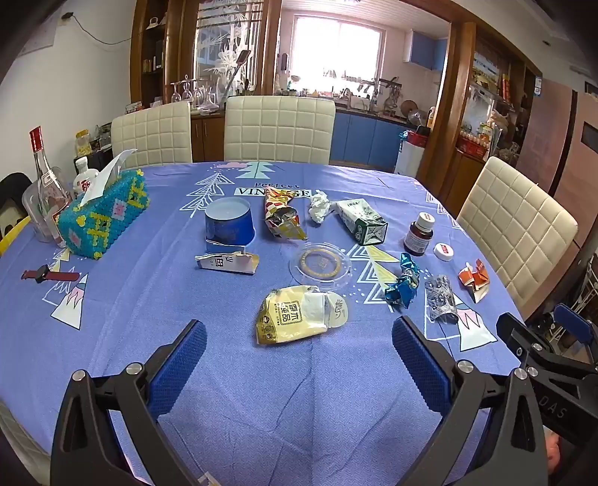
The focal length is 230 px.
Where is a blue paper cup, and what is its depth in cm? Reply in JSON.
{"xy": [228, 221], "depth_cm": 31.7}
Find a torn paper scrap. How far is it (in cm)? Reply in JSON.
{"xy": [227, 262], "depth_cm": 29.9}
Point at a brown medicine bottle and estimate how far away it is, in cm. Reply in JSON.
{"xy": [419, 233], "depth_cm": 34.7}
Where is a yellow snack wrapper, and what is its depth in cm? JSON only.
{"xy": [299, 316], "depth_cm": 23.3}
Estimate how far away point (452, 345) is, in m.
0.236
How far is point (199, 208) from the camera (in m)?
0.428
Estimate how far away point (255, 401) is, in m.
0.185
